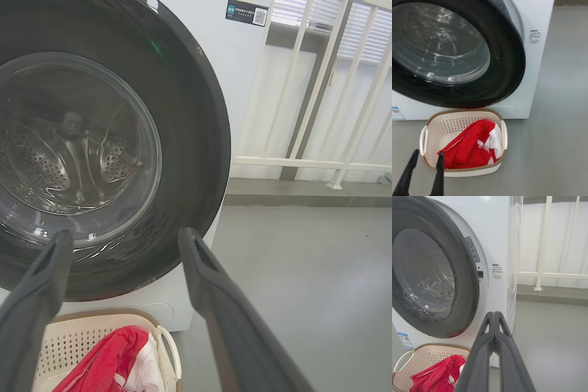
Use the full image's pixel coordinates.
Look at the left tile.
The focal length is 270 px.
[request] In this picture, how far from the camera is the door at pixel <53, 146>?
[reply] 16.4 in
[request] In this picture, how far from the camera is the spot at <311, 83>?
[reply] 64.1 in
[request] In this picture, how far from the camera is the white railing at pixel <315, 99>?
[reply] 64.6 in
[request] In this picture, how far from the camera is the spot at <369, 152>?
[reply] 76.8 in
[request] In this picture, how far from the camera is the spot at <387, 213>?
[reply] 68.3 in
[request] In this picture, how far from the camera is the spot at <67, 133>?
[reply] 16.1 in
